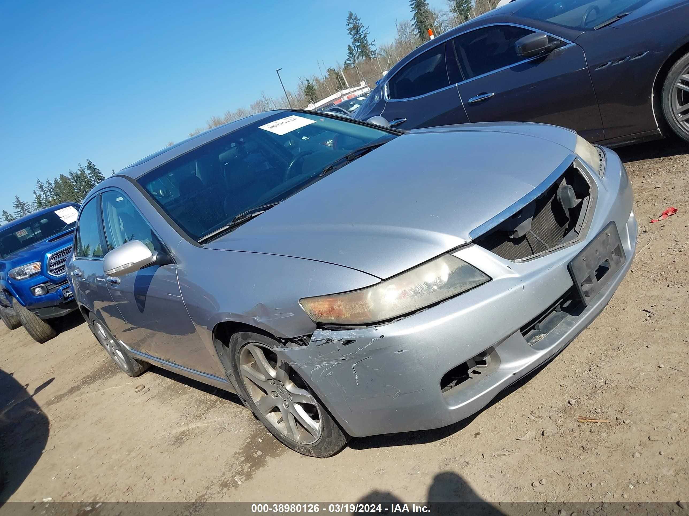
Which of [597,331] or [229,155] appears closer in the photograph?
[597,331]

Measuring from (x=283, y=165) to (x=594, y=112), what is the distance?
273 cm

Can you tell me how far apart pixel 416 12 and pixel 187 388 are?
73.8 metres

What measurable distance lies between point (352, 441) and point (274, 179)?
1535mm

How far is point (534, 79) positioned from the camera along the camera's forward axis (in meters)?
4.66

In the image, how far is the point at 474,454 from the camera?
2279 millimetres

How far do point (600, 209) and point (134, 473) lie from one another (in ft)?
9.85

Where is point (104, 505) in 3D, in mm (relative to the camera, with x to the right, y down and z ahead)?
(-1373, 1416, 3059)

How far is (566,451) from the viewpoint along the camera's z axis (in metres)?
2.09

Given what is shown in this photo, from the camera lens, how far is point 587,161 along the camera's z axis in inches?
103

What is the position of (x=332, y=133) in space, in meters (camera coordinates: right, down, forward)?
(-0.08, -0.86, 3.69)

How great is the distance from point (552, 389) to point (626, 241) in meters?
0.78

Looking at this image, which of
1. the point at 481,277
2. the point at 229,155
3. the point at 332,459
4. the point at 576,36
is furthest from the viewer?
the point at 576,36

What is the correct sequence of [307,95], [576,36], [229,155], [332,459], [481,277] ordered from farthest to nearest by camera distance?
[307,95] → [576,36] → [229,155] → [332,459] → [481,277]

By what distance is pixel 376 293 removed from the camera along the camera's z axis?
6.49 feet

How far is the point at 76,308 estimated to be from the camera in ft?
25.6

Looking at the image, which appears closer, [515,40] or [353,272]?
[353,272]

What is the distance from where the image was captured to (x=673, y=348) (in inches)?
93.8

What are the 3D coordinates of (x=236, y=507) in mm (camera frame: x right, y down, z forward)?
(-519, 1196, 2561)

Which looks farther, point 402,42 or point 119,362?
point 402,42

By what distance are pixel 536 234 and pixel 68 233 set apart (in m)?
8.17

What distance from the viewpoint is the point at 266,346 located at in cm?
236

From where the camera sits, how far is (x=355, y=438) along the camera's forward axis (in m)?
2.70
